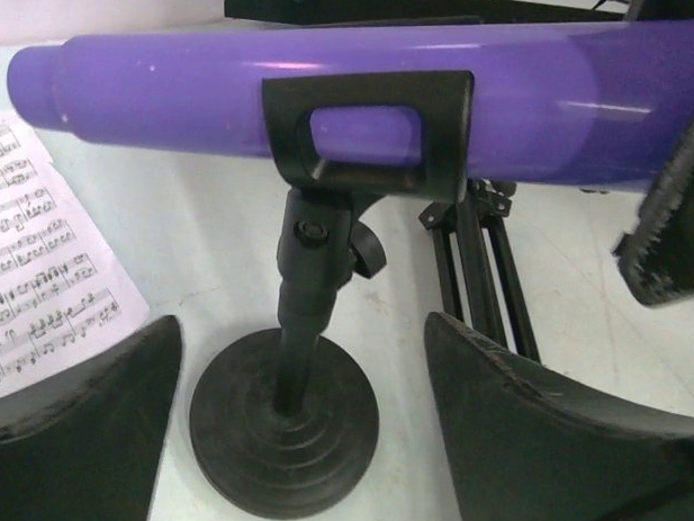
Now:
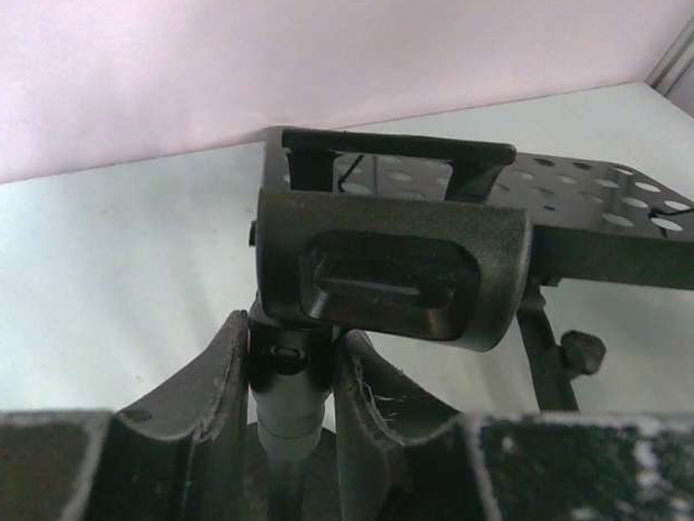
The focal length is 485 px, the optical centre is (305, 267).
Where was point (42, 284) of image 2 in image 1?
hidden
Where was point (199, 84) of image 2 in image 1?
out of view
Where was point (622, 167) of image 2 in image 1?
hidden
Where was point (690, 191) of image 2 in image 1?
hidden
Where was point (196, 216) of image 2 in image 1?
hidden
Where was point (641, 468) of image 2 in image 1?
on the gripper
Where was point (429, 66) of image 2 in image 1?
out of view
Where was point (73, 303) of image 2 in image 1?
hidden
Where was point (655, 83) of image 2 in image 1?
out of view
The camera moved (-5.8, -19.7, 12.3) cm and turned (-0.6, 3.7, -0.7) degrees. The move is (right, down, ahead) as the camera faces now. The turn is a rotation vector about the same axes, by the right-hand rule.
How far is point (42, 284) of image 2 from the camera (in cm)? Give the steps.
In image 1: hidden, so can't triangulate
Estimated depth ~ 34.5 cm
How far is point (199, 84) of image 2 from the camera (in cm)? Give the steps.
In image 1: out of view, so can't triangulate
Estimated depth ~ 40.9 cm
